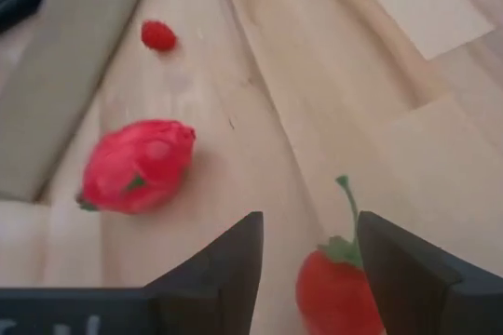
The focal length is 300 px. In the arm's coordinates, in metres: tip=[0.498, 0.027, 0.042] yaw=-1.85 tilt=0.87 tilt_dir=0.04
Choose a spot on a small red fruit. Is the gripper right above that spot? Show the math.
Small red fruit: pixel (159, 38)
Spot straight below the gripper: (331, 236)
Offset right in the image: about -0.130 m
Offset up in the image: about 0.172 m
Image right, in the arm's axes = (cos(yaw), sin(yaw)) = (cos(-1.85), sin(-1.85)) = (-0.276, -0.961)
Image up, in the arm's axes = (-sin(yaw), cos(yaw)) = (0.961, -0.276)
Move = offset right * image right + offset up * image up = -0.130 * (-0.276, -0.961) + 0.172 * (0.961, -0.276) = (0.201, 0.077) m
Goal = tip + move = (0.498, 0.027) + (0.201, 0.077) = (0.699, 0.104) m
Length of the move = sqrt(0.201^2 + 0.077^2) = 0.215 m
Lined up (within 0.02 m)? 0.215 >= 0.02, so no
